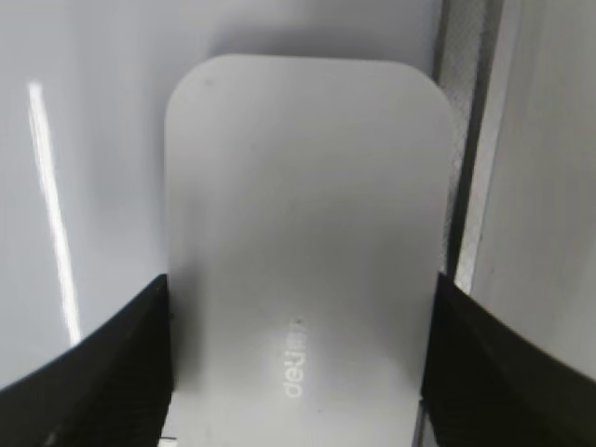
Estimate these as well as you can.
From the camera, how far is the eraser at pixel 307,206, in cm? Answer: 9.8 cm
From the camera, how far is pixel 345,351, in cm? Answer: 10.6 cm
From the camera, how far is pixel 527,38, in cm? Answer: 12.6 cm
